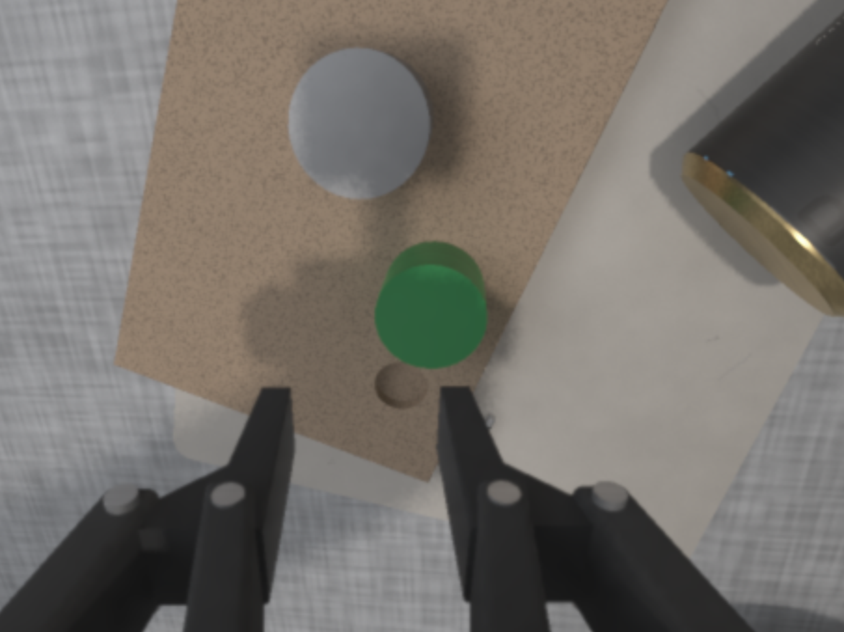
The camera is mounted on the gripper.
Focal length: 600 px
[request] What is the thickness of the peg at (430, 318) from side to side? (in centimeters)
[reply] 3.6
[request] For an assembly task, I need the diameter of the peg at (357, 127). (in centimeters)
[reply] 4.2
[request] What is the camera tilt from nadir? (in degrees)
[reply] 22
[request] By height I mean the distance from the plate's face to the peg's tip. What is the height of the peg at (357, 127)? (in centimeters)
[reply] 2.7
